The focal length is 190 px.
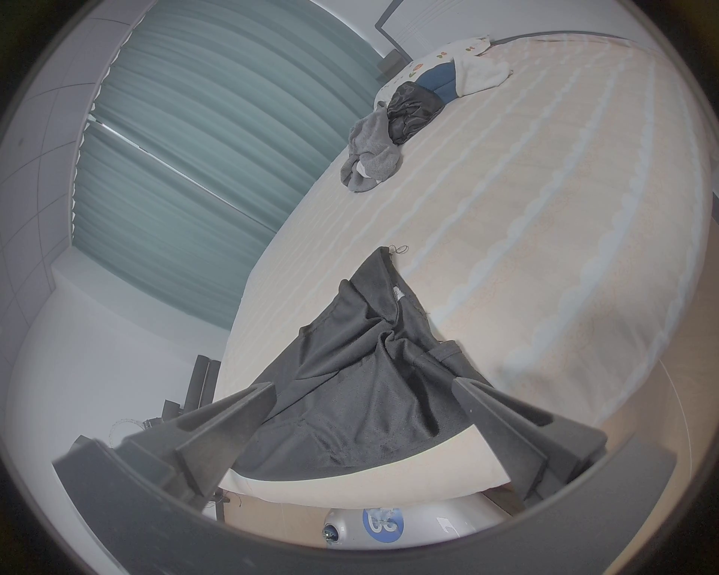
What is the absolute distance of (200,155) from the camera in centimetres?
106.9

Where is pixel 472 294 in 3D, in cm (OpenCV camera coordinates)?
(9.8, 0.5, 15.4)

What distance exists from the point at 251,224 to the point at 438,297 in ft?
6.010

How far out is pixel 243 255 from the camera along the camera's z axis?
174.0 centimetres

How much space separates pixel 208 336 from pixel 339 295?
270.5cm

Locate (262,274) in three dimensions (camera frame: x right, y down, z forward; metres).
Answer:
(-0.503, -0.071, 0.948)

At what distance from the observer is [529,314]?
4.38 inches

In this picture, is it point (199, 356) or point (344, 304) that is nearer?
point (344, 304)

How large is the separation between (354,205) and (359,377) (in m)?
0.381

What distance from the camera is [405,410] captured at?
132mm

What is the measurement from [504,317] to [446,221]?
0.133 metres

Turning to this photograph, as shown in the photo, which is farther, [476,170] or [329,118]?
[329,118]

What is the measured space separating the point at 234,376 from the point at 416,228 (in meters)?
0.741

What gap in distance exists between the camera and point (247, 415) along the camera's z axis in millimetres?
64

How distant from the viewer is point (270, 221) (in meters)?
1.595

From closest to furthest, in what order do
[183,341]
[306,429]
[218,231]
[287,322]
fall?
[306,429]
[287,322]
[218,231]
[183,341]

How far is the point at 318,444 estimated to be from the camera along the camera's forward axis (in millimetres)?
175

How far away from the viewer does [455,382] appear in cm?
8.6

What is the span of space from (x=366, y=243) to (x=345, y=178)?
320mm

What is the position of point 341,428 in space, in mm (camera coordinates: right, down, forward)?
(-18, 139, 168)

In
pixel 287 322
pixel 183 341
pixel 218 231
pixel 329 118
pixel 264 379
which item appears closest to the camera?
pixel 264 379

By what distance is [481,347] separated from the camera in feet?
0.424
